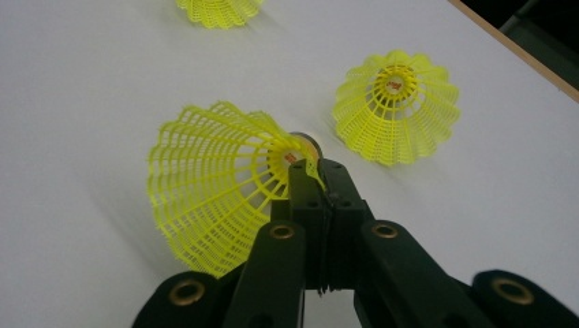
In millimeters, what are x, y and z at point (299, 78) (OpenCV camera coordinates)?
(7, -58, 201)

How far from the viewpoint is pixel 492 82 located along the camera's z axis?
0.930ft

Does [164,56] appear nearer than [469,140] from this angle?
Yes

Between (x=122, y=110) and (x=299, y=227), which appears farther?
(x=122, y=110)

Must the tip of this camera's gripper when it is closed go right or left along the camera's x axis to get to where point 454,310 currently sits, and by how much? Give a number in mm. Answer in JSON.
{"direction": "right", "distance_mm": 18}

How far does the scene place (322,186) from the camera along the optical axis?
0.091 m

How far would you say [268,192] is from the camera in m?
0.131

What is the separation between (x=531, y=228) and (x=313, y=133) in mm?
156

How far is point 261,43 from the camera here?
0.685ft

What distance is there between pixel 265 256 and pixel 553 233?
8.92 inches

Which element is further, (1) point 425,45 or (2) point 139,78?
(1) point 425,45

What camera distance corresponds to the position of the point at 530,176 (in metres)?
0.222

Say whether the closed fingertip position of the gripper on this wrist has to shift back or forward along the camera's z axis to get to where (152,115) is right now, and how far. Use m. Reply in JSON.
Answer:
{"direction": "forward", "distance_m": 0.039}

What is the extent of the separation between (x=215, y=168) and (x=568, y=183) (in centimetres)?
27.4

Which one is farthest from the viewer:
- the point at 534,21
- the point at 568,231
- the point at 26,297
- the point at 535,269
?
the point at 534,21

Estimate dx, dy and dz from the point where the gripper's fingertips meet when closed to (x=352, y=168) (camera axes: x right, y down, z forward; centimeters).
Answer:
(2.8, -0.4, 6.0)

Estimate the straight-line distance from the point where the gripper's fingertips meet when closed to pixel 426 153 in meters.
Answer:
0.087

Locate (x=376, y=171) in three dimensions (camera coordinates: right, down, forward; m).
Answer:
(0.052, 0.005, 0.177)

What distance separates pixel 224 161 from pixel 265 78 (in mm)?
87

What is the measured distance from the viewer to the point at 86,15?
0.173m

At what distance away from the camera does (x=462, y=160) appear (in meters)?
0.208

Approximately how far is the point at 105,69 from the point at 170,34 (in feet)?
0.156

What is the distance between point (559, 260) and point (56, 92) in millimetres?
299

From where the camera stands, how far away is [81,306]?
0.102 metres

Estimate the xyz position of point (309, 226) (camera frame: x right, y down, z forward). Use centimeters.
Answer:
(0.5, 1.6, 7.7)

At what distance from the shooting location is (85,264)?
0.358ft

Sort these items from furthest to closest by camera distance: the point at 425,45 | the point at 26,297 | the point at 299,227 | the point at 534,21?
the point at 534,21 → the point at 425,45 → the point at 26,297 → the point at 299,227
